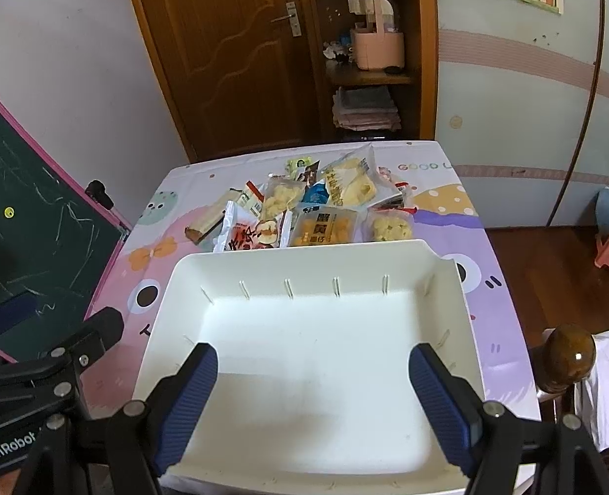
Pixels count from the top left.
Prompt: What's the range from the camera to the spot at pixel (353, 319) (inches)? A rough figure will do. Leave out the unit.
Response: 14

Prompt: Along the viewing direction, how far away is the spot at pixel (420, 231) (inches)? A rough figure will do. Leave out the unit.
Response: 17

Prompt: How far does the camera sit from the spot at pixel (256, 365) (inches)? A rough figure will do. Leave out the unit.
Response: 13

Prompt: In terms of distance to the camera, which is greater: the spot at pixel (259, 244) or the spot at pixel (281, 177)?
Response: spot at pixel (281, 177)

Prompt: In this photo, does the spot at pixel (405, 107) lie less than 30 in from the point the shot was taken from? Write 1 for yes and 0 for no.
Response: 0

